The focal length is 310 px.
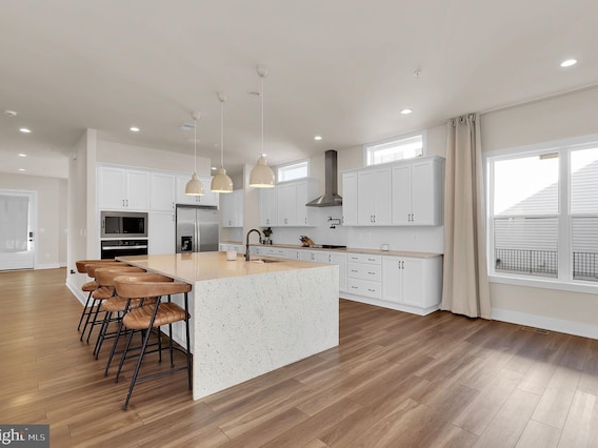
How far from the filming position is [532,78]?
10.7 ft

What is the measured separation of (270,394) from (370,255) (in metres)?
3.16

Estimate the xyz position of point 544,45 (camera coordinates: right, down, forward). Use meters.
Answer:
(2.18, -1.58, 2.65)

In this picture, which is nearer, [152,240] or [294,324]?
[294,324]

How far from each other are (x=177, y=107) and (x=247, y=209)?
4049 mm

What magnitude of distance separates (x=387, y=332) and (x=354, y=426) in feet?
6.20

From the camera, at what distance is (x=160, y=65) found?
3.14 metres

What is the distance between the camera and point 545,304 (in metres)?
3.80

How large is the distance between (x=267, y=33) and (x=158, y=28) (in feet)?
2.88

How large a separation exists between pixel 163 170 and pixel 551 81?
246 inches

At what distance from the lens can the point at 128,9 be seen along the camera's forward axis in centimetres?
235

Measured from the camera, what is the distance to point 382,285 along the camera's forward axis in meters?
4.93

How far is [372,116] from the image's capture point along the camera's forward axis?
4464mm

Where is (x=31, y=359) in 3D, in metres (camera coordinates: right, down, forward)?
(-2.55, 1.29, 3.10)

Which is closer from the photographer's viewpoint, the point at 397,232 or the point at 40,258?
the point at 397,232

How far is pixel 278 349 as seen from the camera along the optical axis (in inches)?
112

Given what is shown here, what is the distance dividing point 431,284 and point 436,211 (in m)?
1.12

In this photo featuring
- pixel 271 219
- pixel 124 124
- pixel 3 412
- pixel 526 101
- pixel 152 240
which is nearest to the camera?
pixel 3 412

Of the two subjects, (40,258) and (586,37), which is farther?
(40,258)

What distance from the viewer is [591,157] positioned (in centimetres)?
356

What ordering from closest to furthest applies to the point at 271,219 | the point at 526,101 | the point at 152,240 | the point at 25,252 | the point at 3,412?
the point at 3,412, the point at 526,101, the point at 152,240, the point at 271,219, the point at 25,252

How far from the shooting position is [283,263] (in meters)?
3.44

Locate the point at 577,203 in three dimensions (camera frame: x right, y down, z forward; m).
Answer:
(3.44, -0.25, 3.66)
